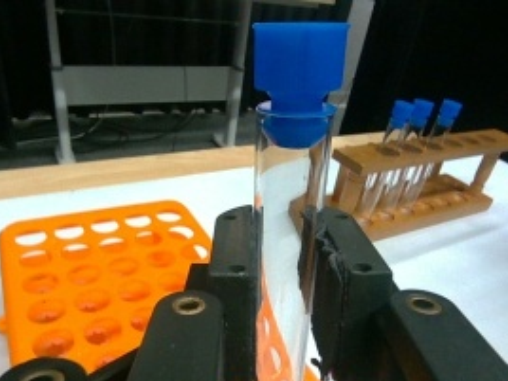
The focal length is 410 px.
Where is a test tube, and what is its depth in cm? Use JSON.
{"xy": [294, 118], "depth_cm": 6.5}
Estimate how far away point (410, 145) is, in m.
0.375
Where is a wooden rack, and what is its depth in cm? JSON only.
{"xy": [450, 199], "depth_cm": 45.2}
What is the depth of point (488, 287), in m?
0.355
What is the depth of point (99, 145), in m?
1.900
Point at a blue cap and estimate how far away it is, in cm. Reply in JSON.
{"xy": [300, 48], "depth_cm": 6.2}
